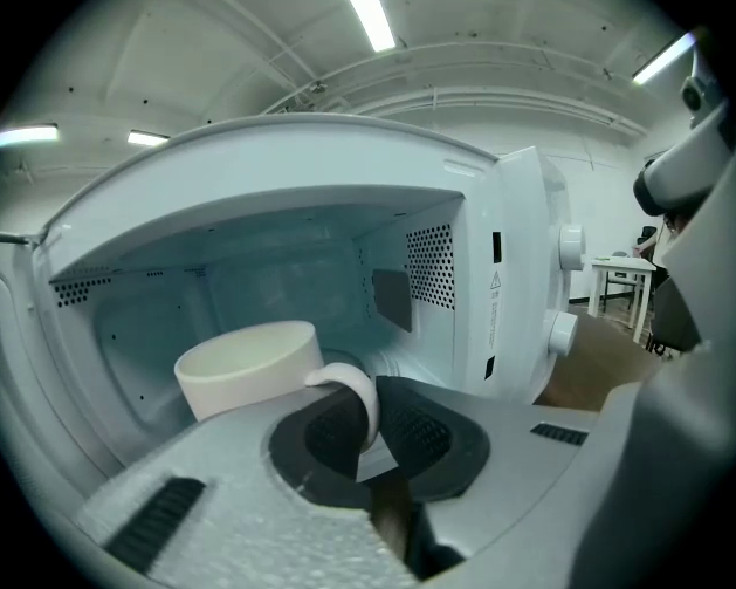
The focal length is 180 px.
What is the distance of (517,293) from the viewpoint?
106mm

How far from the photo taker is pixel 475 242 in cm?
9.8

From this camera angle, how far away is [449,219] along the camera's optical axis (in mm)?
106

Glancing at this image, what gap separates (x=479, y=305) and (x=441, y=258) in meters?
0.042

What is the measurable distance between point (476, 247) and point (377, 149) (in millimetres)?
82

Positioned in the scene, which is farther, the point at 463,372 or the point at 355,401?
the point at 463,372

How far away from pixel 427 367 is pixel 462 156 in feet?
0.616

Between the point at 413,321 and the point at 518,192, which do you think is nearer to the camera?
the point at 518,192

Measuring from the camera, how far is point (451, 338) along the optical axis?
0.133 m

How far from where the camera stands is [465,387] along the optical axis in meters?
0.130

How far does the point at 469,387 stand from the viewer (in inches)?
5.19

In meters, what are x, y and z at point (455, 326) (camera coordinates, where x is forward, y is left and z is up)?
(0.124, -0.066, -0.024)

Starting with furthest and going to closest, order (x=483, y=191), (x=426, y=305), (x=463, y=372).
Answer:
(x=426, y=305) → (x=463, y=372) → (x=483, y=191)

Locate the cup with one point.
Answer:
(248, 367)

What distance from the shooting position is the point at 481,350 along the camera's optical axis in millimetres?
124

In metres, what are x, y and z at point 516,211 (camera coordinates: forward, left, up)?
(0.090, -0.099, 0.055)

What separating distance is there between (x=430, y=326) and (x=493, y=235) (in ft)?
0.308

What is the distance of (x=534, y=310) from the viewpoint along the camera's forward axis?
0.324ft

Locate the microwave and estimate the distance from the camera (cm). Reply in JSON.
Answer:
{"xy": [517, 275], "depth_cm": 10.2}
